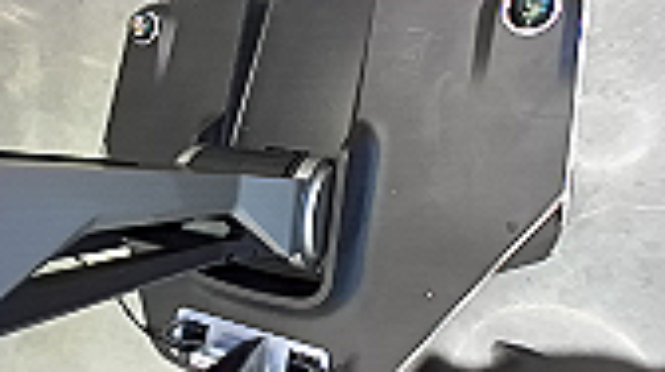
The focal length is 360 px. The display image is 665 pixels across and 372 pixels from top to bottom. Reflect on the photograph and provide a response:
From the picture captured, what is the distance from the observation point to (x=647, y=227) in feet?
1.875

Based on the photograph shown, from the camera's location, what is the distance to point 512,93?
0.379m

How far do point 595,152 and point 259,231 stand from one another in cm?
58.5

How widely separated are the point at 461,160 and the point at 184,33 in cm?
45.0

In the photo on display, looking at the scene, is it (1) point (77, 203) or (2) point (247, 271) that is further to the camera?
(2) point (247, 271)

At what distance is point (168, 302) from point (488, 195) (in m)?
0.437

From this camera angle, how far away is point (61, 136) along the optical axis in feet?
3.324

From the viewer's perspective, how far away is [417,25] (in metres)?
0.420

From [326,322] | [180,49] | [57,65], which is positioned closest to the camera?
[326,322]

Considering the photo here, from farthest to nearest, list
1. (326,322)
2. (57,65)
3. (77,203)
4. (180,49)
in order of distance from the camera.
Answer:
(57,65), (180,49), (326,322), (77,203)

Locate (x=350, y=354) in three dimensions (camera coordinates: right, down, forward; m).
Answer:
(0.020, 0.184, 0.389)

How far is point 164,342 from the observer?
18.43 inches

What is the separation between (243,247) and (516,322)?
55.1 cm

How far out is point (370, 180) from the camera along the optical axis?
0.403 meters

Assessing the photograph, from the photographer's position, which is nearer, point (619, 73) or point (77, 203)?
point (77, 203)

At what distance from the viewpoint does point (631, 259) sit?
1.899ft

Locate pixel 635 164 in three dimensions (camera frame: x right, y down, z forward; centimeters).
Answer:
(48.9, -3.5, 57.5)

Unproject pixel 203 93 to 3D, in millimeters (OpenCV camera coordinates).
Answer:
(-185, -135, 517)

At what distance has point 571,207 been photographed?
603mm

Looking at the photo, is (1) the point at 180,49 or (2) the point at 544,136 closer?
(2) the point at 544,136

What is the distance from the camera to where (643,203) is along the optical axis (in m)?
0.572

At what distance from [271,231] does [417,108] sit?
0.217 m

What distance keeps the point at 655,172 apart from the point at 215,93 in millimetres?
690
